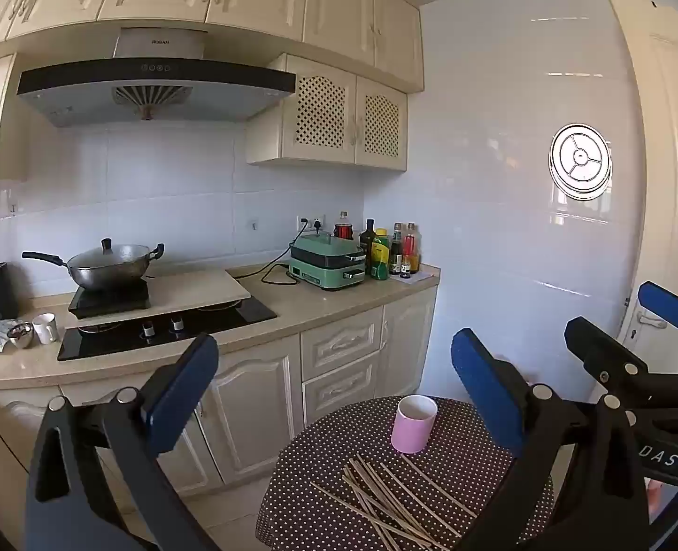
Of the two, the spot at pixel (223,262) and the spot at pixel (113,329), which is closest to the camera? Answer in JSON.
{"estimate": "spot at pixel (113,329)"}
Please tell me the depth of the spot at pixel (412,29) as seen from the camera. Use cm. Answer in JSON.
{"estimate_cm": 107.4}
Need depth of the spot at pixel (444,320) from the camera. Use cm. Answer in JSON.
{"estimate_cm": 142.3}
